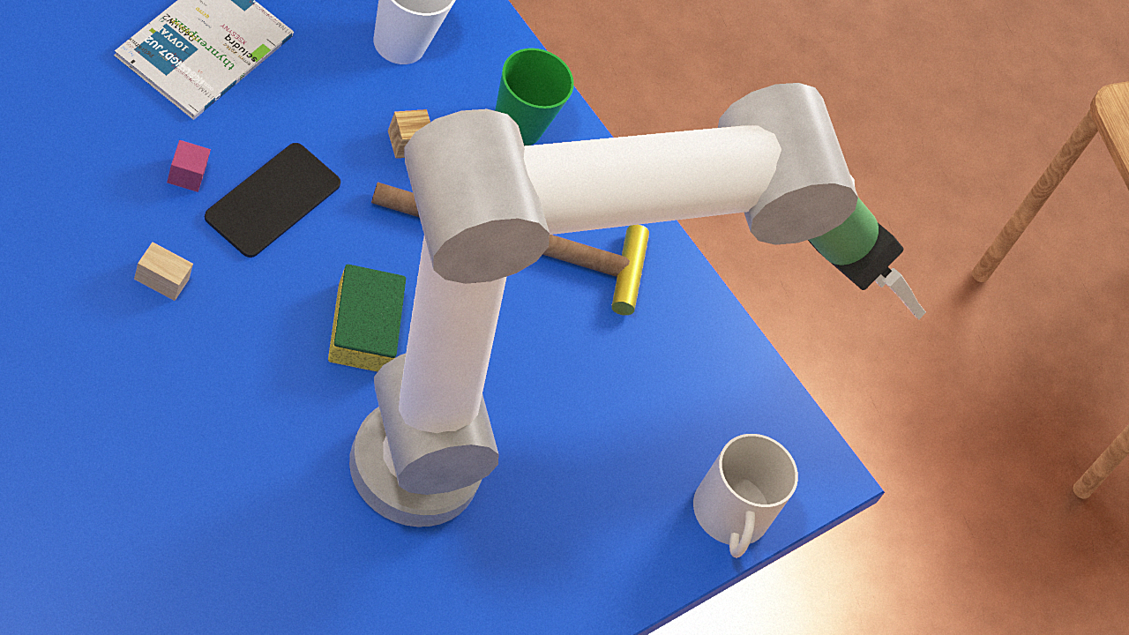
* **the block at (188, 166) depth (m):** 2.92
* **real distance the block at (188, 166) to the mug at (744, 490) (m):** 0.71
* **distance the point at (328, 181) to the phone at (272, 199) (m):** 0.07
